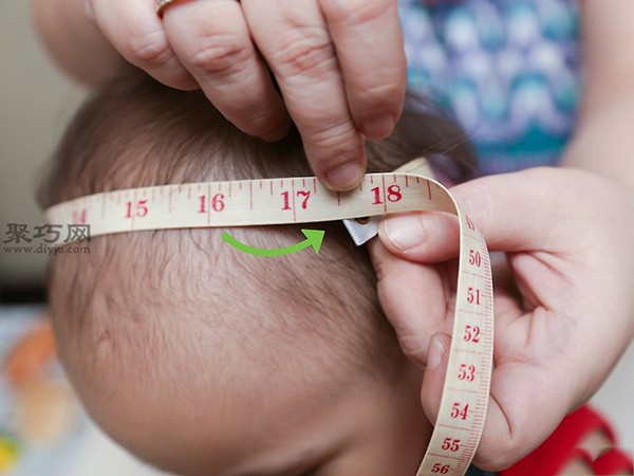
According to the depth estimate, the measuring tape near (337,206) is 32.4 centimeters from the camera.
